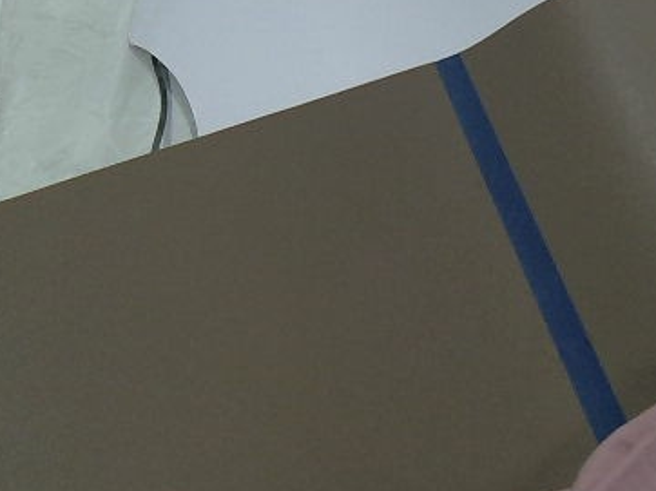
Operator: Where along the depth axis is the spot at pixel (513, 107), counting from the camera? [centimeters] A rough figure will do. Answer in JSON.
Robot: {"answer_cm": 30}
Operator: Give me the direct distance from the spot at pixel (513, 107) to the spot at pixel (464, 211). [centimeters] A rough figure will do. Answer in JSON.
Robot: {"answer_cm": 5}
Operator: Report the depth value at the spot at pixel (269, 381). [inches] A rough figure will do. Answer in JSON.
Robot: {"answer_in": 11}
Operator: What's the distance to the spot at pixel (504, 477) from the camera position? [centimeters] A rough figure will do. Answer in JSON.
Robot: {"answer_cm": 23}
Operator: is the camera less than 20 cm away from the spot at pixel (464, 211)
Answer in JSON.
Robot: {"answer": false}
